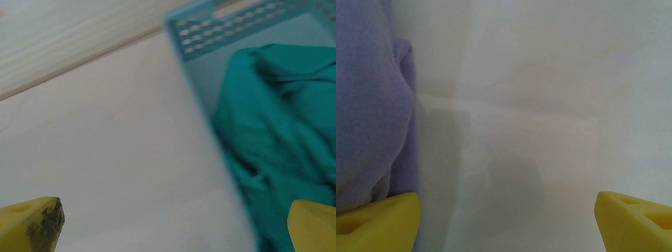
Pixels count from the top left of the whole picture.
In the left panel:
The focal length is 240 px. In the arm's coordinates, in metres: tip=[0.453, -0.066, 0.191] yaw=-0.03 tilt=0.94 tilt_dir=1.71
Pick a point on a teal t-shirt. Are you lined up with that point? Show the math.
Teal t-shirt: pixel (295, 118)
Spot straight below the gripper: (213, 229)
Offset right in the picture: about 0.077 m
Offset up in the picture: about 0.076 m
Picture right, in the arm's axes = (cos(yaw), sin(yaw)) = (cos(-0.03), sin(-0.03)) = (1.000, -0.030)
Picture up, in the arm's axes = (-sin(yaw), cos(yaw)) = (0.030, 1.000)
Move = offset right * picture right + offset up * picture up = 0.077 * (1.000, -0.030) + 0.076 * (0.030, 1.000) = (0.079, 0.074) m
Goal = tip + move = (0.453, -0.066) + (0.079, 0.074) = (0.532, 0.008) m
Distance to move = sqrt(0.079^2 + 0.074^2) = 0.108 m
Lined up (within 0.02 m)? 0.108 >= 0.02, so no
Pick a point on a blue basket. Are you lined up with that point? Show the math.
Blue basket: pixel (222, 14)
Spot straight below the gripper: (213, 229)
Offset right in the picture: about 0.033 m
Offset up in the picture: about 0.251 m
Picture right, in the arm's axes = (cos(yaw), sin(yaw)) = (cos(-0.03), sin(-0.03)) = (1.000, -0.030)
Picture up, in the arm's axes = (-sin(yaw), cos(yaw)) = (0.030, 1.000)
Move = offset right * picture right + offset up * picture up = 0.033 * (1.000, -0.030) + 0.251 * (0.030, 1.000) = (0.041, 0.250) m
Goal = tip + move = (0.453, -0.066) + (0.041, 0.250) = (0.494, 0.184) m
Distance to move = sqrt(0.041^2 + 0.250^2) = 0.253 m
Lined up (within 0.02 m)? 0.253 >= 0.02, so no
